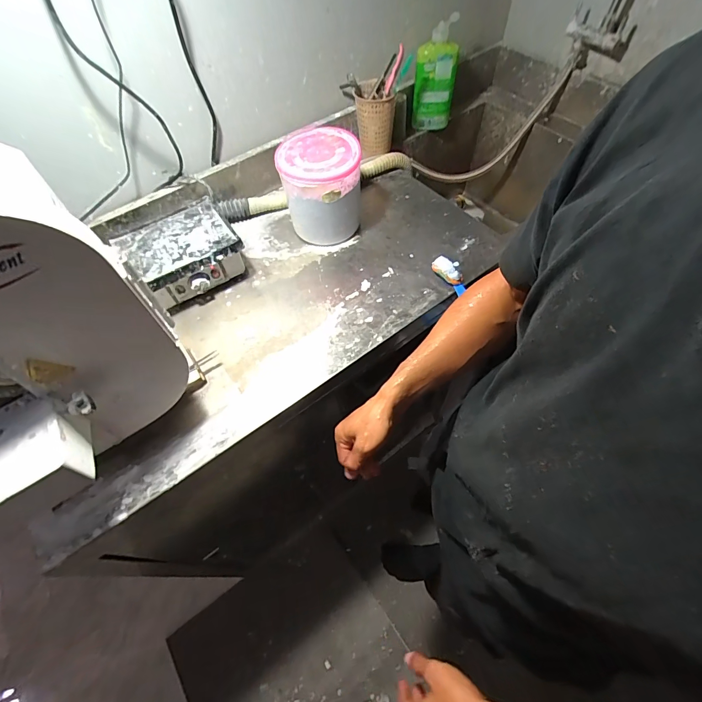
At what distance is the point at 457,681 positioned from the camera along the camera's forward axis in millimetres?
408

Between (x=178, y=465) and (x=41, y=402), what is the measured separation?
197 millimetres

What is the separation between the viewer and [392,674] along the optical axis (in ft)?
3.488

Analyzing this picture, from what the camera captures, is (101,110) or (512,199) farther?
(512,199)

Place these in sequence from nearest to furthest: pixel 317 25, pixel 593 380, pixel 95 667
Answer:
pixel 593 380 < pixel 317 25 < pixel 95 667

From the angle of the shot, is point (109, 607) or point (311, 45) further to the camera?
point (109, 607)

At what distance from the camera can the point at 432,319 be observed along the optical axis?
0.696 metres

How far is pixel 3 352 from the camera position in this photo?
1.160ft

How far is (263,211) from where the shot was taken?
2.677 feet

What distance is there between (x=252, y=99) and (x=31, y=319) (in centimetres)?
63.2

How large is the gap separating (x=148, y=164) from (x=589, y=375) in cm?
82.7

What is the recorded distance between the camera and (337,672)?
1.072m

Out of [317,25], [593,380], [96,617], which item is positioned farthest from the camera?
[96,617]

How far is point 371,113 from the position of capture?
792 mm

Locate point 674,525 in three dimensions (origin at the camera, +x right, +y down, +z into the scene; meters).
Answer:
(0.160, 0.086, 0.179)

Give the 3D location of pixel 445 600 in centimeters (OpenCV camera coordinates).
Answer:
(17.2, 45.5, 66.1)

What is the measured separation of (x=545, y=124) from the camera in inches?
36.98

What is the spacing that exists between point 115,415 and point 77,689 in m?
1.184

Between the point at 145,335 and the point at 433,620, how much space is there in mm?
1188

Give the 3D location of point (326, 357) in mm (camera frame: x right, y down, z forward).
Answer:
(-43, 11, 626)

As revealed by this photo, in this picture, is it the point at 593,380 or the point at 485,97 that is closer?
the point at 593,380

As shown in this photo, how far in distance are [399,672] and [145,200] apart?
1393 mm

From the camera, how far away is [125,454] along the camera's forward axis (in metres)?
0.552
